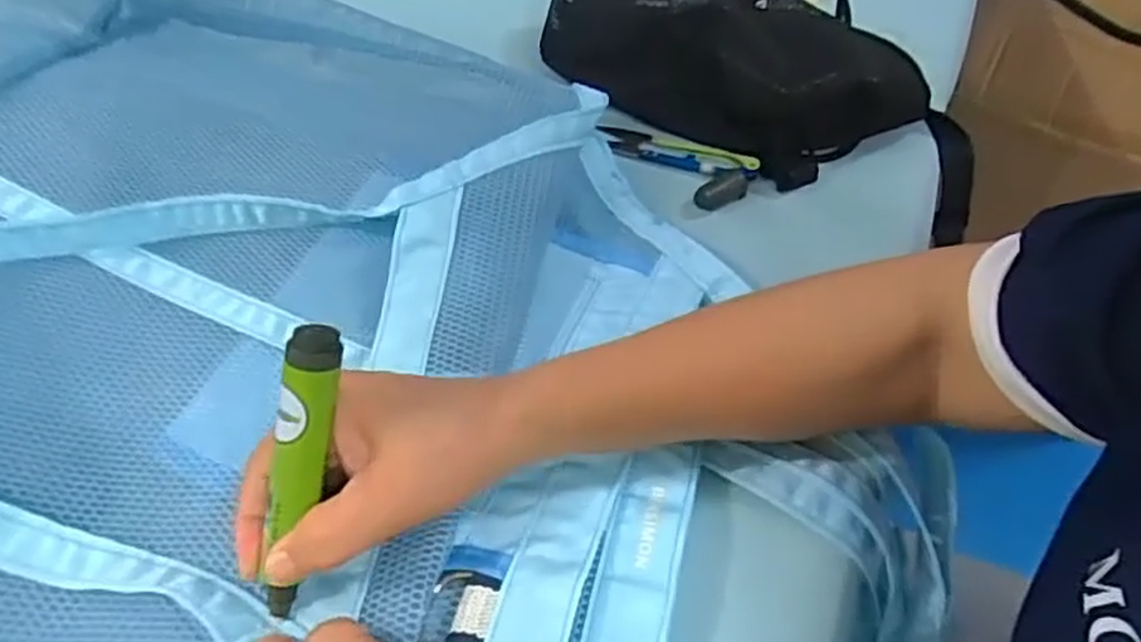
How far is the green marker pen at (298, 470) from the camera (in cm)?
29.6
